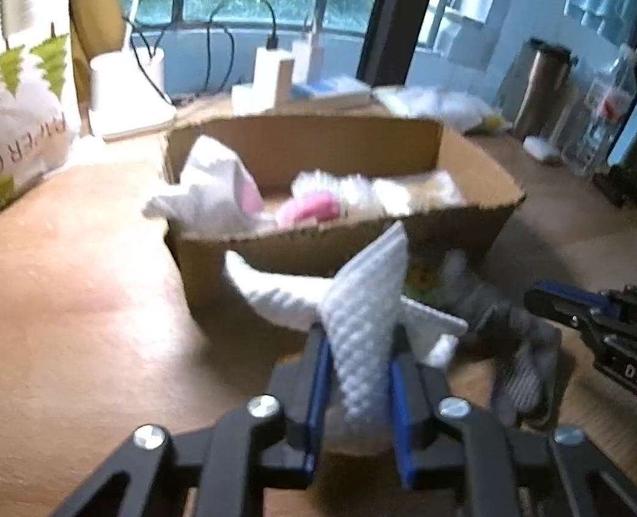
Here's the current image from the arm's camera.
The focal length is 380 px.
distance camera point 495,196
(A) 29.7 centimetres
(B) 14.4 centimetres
(A) 29.7 centimetres
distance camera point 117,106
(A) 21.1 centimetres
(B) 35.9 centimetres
(B) 35.9 centimetres
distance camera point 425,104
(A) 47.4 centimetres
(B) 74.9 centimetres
(A) 47.4 centimetres
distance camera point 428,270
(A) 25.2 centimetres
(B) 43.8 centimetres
(A) 25.2 centimetres
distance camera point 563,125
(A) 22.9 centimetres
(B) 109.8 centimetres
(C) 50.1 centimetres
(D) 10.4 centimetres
(C) 50.1 centimetres
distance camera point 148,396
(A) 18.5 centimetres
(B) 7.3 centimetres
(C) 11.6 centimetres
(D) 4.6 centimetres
(A) 18.5 centimetres
